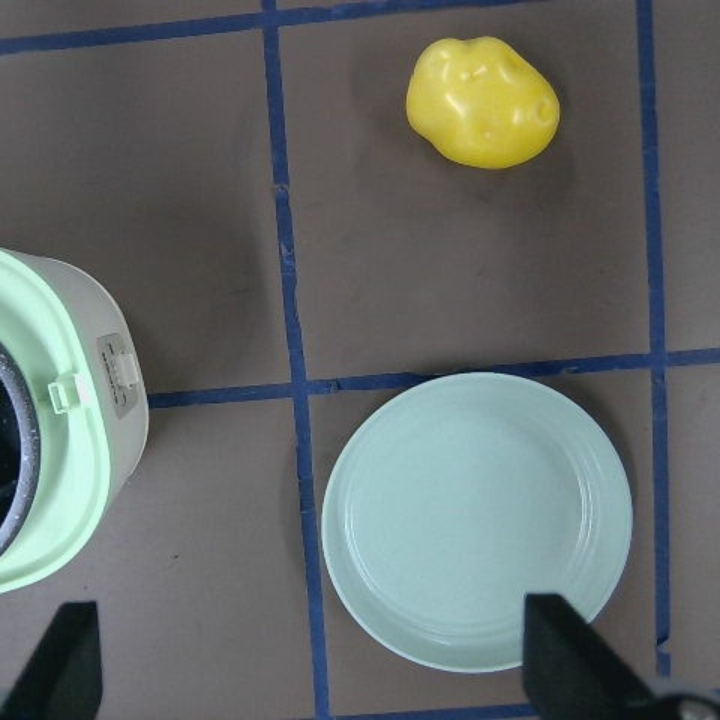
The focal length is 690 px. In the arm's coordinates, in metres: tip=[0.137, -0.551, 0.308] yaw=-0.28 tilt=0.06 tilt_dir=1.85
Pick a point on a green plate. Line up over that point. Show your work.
Green plate: pixel (477, 495)
Where the gripper would land: (290, 427)
Offset right in the image ≈ 0.124 m
Offset up in the image ≈ -0.048 m
Image right, in the arm's axes = (cos(yaw), sin(yaw)) = (cos(-0.28), sin(-0.28)) = (0.961, -0.276)
Image up, in the arm's axes = (-sin(yaw), cos(yaw)) = (0.276, 0.961)
Move = offset right × image right + offset up × image up = 0.124 × (0.961, -0.276) + (-0.048) × (0.276, 0.961) = (0.106, -0.080) m
New position = tip + move = (0.137, -0.551) + (0.106, -0.080) = (0.243, -0.631) m
Distance to move = √(0.106² + (-0.080)²) = 0.133 m
Lined up before moving (within 0.02 m)? 0.133 ≥ 0.02, so no
